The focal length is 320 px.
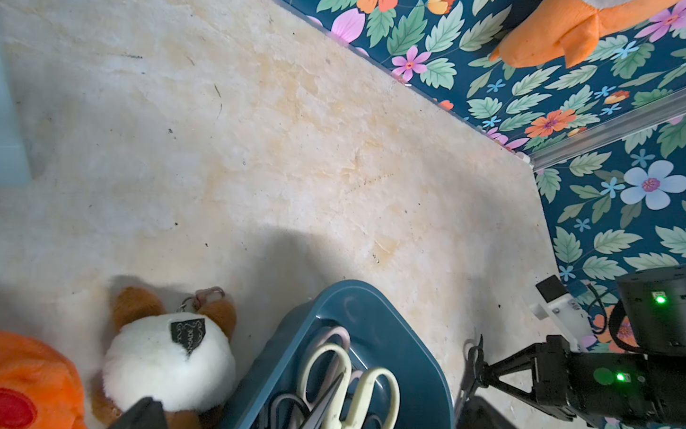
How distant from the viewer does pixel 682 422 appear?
26.2 cm

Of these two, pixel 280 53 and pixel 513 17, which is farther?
pixel 513 17

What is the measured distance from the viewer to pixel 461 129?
1.956ft

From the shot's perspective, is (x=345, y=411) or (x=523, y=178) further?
(x=523, y=178)

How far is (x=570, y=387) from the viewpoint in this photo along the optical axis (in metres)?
0.312

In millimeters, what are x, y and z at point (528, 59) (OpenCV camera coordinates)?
(234, -183, 436)

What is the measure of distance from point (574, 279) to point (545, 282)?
0.442m

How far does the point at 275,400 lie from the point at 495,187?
1.810 ft

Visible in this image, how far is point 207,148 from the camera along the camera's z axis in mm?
257

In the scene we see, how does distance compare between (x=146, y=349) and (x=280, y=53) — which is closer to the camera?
(x=146, y=349)

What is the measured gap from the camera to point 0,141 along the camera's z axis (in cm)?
12.7

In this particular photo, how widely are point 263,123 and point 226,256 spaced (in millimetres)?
130

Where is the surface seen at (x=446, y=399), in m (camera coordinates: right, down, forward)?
(0.080, 0.136, 0.246)

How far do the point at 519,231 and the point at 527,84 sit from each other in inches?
9.81

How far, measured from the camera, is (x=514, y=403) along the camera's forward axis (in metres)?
0.443

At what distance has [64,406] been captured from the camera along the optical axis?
123mm

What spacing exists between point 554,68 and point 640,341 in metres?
0.454

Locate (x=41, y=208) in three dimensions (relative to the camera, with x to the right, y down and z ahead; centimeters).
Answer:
(-17.9, -0.3, 17.4)

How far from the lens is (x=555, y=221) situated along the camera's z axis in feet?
2.549

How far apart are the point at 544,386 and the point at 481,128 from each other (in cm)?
51.3

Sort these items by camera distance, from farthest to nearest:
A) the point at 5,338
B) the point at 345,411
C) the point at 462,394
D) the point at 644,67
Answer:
the point at 644,67 > the point at 462,394 > the point at 345,411 > the point at 5,338

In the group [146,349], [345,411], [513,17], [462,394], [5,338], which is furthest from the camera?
[513,17]

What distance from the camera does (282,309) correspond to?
257mm
